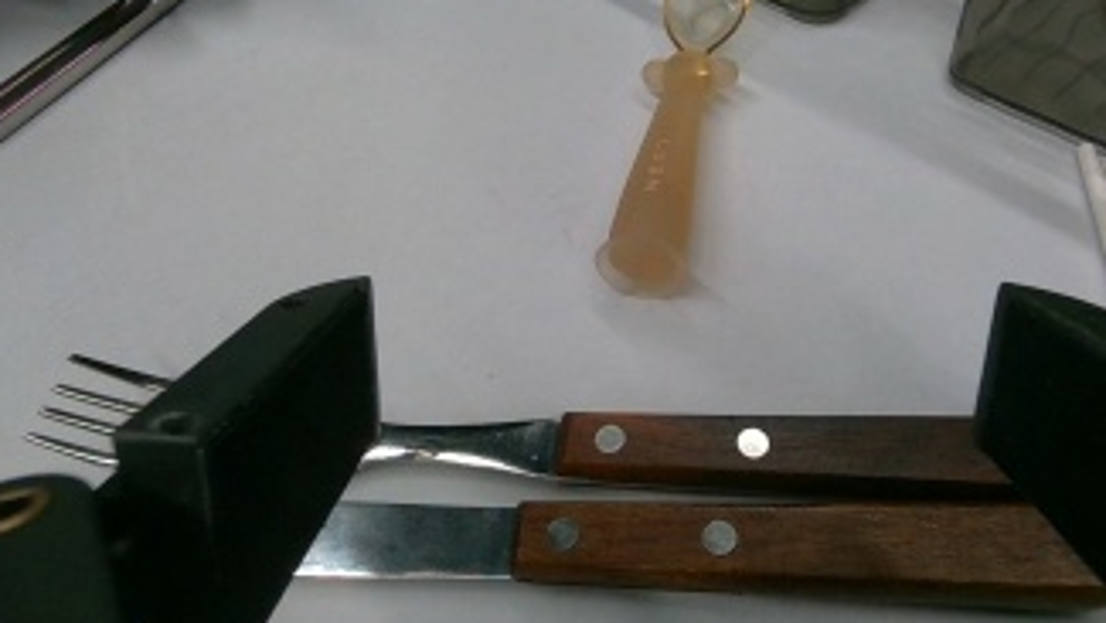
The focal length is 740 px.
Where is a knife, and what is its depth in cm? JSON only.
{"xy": [961, 556], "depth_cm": 11.9}
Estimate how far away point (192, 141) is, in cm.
23.3
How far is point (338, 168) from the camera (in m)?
0.214
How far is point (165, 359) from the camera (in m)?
0.177
